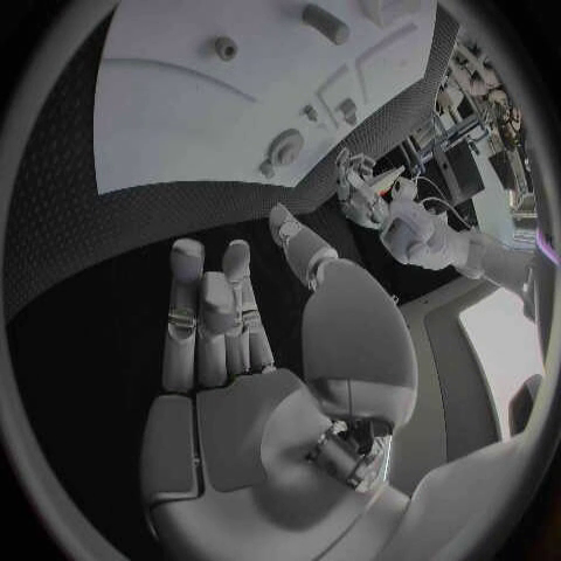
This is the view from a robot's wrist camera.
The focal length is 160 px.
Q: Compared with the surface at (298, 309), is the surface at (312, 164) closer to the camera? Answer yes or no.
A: Yes
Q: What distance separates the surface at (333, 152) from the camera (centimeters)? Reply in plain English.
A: The camera is separated from the surface at (333, 152) by 31.8 cm.
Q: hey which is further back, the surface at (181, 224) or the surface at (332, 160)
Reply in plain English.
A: Of the two, the surface at (181, 224) and the surface at (332, 160), the farther is the surface at (332, 160).
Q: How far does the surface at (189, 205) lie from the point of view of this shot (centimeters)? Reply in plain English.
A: Seen from the camera, the surface at (189, 205) lies at a depth of 21.2 cm.
